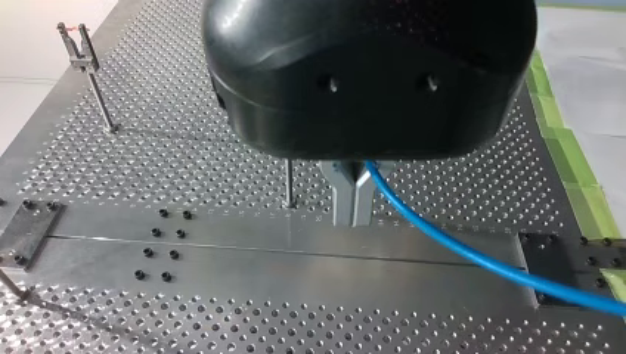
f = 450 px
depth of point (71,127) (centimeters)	68.0
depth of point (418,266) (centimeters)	53.3
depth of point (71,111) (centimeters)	70.5
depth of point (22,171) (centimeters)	61.6
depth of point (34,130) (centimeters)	67.2
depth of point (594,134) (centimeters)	70.5
